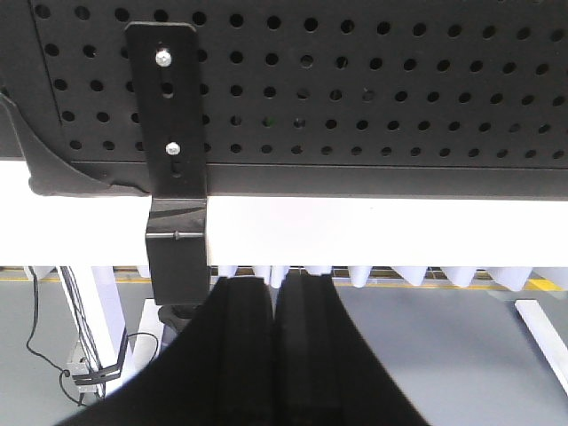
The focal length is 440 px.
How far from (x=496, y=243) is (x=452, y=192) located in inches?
1.49

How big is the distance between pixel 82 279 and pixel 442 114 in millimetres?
576

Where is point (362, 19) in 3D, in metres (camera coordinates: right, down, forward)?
(0.040, -0.078, 0.196)

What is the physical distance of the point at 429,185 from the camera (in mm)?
256

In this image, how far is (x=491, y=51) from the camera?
20.8 centimetres

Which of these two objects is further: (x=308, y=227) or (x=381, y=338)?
(x=381, y=338)

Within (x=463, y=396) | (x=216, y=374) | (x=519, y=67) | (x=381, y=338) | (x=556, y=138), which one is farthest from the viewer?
(x=381, y=338)

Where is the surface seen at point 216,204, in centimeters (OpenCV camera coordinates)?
(-3.3, 0.6, 25.0)

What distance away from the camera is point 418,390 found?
1073 mm

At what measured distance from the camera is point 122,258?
24.0 centimetres

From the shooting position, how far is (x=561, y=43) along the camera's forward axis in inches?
8.21

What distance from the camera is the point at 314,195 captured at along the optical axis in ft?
0.84

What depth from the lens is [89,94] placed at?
21.2 centimetres

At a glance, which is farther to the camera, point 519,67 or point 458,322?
point 458,322

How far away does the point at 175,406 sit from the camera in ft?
0.21

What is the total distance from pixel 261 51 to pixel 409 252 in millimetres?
139

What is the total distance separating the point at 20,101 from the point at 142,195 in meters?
0.07

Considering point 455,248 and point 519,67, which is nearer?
point 519,67

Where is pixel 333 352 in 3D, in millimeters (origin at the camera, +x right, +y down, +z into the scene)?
(11, 29, 81)

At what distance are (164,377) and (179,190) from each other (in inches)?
6.98

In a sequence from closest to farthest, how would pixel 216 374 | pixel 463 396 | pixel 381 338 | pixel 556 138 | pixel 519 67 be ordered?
pixel 216 374 → pixel 519 67 → pixel 556 138 → pixel 463 396 → pixel 381 338

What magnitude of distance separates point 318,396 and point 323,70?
6.63 inches

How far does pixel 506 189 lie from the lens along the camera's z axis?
26.2 cm
